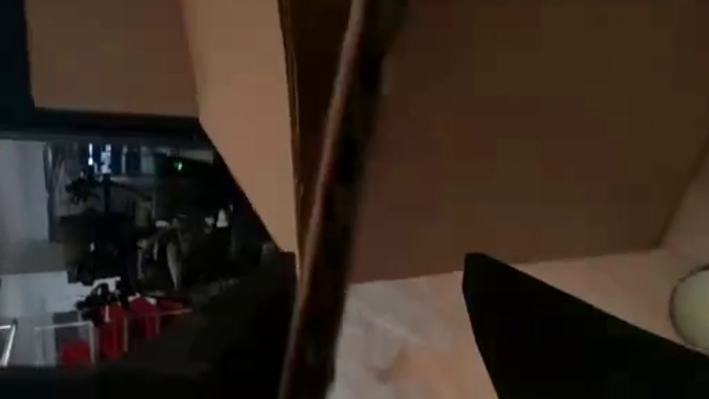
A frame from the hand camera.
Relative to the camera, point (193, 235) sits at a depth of 404 mm.
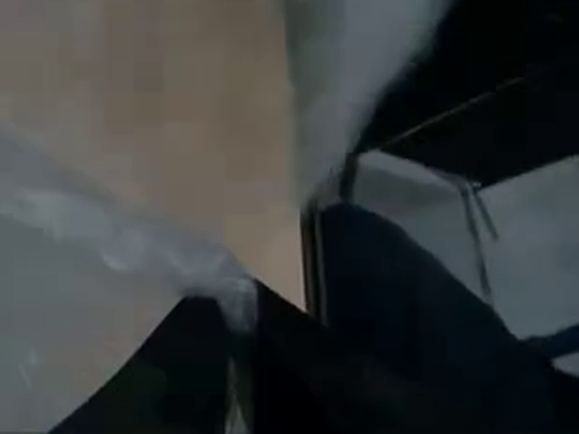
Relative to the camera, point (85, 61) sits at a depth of 309 mm.
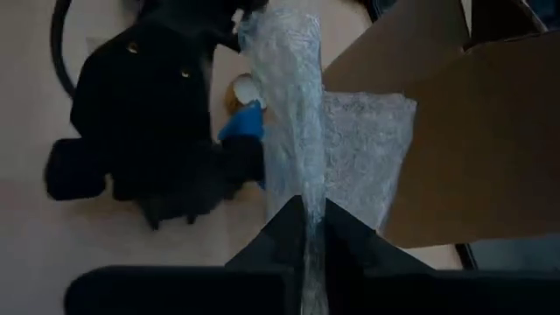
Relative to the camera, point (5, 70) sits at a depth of 287 mm.
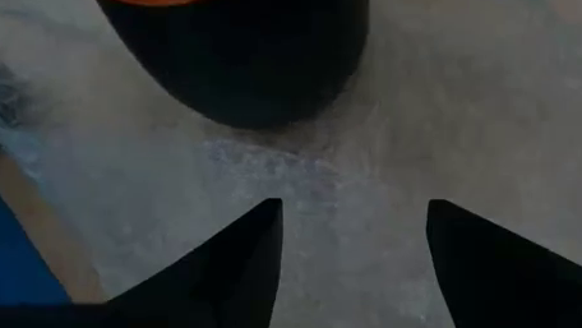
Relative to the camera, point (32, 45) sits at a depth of 284 mm.
